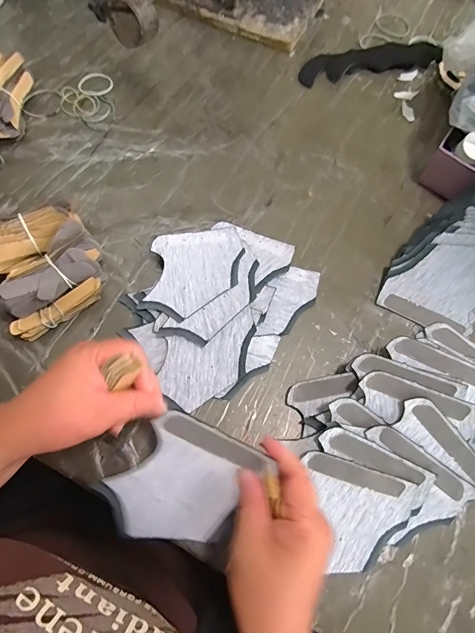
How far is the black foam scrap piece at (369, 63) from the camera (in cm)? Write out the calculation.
Opposite edges: (298, 74), (442, 49)
Real size: about 22.2 cm
Size in the image = sqrt((442 - 298)^2 + (74 - 49)^2) = 146 px
Focal length: about 360 px
Depth = focal length * real size / size in the image = 360 * 22.2 / 146 = 54.7 cm
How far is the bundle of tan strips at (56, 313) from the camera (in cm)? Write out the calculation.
Opposite edges: (12, 335), (102, 285)
Real size: about 11.1 cm
Size in the image = sqrt((102 - 12)^2 + (335 - 285)^2) = 103 px
Depth = focal length * real size / size in the image = 360 * 11.1 / 103 = 38.8 cm
